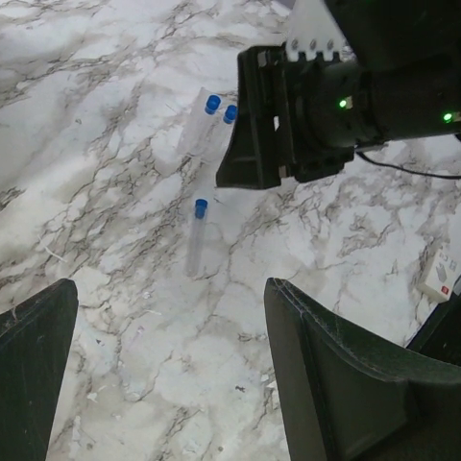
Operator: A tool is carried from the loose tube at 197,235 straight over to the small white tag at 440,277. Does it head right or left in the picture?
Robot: right
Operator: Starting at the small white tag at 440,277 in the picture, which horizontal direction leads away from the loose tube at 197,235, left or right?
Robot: right
